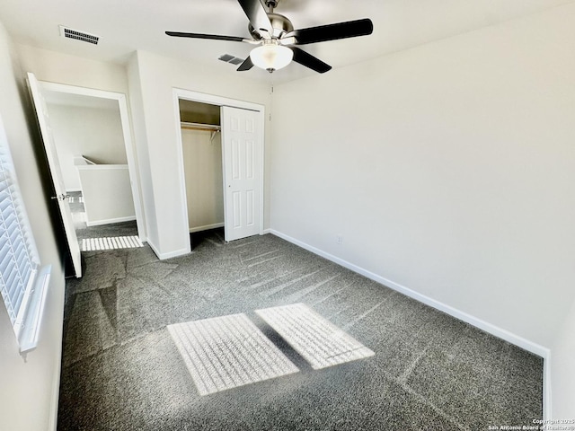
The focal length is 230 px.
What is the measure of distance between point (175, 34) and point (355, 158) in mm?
2036

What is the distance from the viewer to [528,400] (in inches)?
58.3

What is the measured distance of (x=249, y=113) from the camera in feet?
11.7

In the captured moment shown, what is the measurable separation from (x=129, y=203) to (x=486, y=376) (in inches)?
217

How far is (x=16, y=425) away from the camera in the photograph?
2.77 feet

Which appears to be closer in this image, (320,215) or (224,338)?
(224,338)

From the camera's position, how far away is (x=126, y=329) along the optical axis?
192cm

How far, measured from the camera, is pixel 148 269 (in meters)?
2.86

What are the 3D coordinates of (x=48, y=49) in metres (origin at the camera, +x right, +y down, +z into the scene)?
(-2.57, -1.79, 2.52)

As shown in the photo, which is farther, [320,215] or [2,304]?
[320,215]

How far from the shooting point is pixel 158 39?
7.41 feet

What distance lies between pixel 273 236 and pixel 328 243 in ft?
3.82

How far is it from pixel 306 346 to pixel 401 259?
4.61 feet

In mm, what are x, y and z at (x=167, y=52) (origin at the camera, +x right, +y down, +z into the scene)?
(-1314, -1787, 2557)

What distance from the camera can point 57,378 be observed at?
1.45 meters

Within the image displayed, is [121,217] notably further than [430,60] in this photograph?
Yes

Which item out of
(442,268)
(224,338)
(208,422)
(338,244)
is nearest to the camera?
(208,422)

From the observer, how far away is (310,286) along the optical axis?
104 inches

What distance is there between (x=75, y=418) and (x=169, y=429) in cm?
53

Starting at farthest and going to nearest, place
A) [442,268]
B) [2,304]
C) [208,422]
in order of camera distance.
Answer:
[442,268] → [208,422] → [2,304]

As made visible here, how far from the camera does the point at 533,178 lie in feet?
5.59

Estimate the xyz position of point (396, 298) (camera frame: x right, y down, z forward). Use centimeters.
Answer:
(116, 88, 248)

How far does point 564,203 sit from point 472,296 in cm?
99
